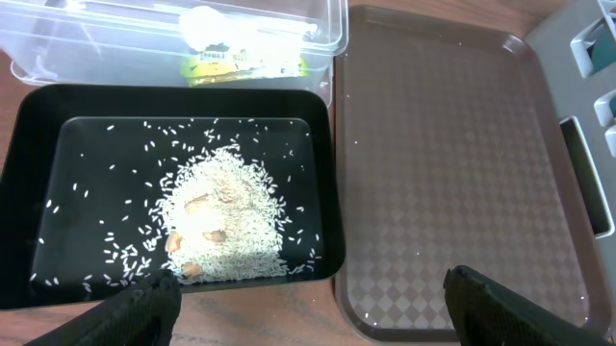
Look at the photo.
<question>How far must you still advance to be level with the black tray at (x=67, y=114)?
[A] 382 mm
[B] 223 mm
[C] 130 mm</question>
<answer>B</answer>
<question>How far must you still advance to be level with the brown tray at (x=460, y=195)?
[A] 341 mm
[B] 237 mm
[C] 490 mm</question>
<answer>B</answer>
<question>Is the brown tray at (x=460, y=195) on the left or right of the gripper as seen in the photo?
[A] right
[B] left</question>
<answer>A</answer>
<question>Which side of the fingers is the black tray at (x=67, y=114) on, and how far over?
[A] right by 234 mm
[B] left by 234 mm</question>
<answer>B</answer>
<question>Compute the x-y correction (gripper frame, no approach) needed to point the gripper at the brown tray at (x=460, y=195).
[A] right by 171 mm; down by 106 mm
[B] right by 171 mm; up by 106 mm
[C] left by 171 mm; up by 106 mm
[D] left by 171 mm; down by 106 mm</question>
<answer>A</answer>
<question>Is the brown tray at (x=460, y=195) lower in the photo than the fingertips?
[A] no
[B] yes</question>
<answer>A</answer>
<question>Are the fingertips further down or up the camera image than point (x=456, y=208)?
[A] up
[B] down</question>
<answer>B</answer>
